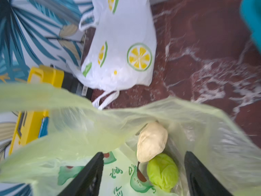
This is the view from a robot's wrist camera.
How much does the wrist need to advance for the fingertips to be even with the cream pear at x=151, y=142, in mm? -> About 120 mm.
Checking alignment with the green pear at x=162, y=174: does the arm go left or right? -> From what I can see, right.
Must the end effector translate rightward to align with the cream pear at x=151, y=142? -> Yep
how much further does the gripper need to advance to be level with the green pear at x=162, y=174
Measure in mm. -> Still 85 mm.
